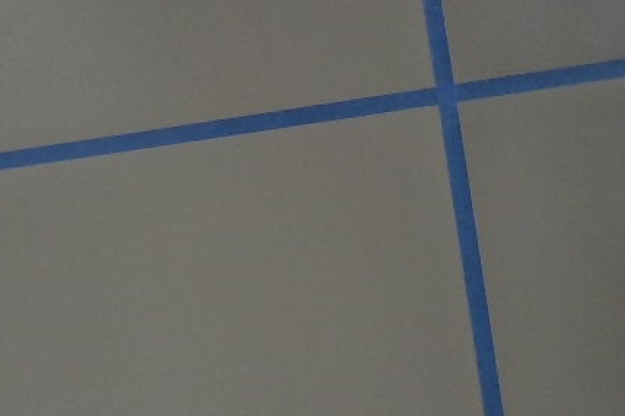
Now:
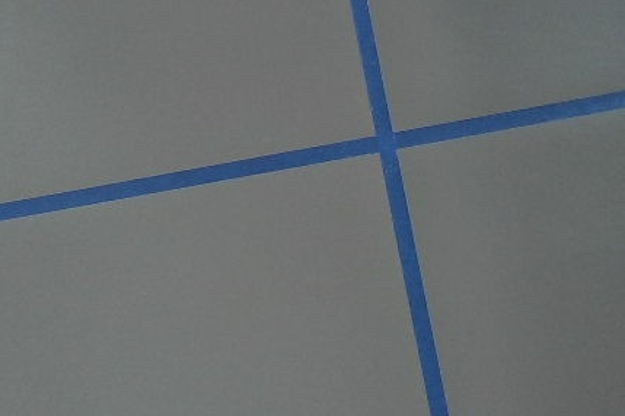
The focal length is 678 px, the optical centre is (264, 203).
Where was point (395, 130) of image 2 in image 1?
[457, 81]
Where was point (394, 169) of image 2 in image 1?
[453, 123]
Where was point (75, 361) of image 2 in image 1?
[108, 315]
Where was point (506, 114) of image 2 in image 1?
[577, 67]
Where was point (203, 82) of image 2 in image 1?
[251, 24]
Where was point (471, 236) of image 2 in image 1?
[534, 197]
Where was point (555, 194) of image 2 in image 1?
out of view
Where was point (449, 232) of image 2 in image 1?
[510, 192]
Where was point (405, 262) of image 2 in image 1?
[462, 223]
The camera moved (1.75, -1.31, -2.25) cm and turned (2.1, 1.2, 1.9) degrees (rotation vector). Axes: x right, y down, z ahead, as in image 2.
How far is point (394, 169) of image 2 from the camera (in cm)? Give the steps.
Match in image 1: (453, 123)
Lens distortion: small
Without the rotation = (453, 123) rotated by (-2.1, -1.2, -1.9) degrees = (435, 143)
Shift in x = 435 - 394 = 41 px
Pixels from centre = 435 - 264 = 171 px
Depth = (focal length × move right - pixels from centre × move ahead) / shift = (678 × 1.75 - 171 × (-2.25)) / 41 = (1186.5 - (-384.75)) / 41 = 1571.25 / 41 = 38.3 cm
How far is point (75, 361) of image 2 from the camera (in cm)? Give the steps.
Match in image 1: (108, 315)
Lens distortion: small
Without the rotation = (108, 315) rotated by (-2.1, -1.2, -1.9) degrees = (96, 347)
Shift in x = 96 - 75 = 21 px
Pixels from centre = 96 - 264 = -168 px
Depth = (focal length × move right - pixels from centre × move ahead) / shift = (678 × 1.75 - (-168) × (-2.25)) / 21 = (1186.5 - 378) / 21 = 808.5 / 21 = 38.5 cm
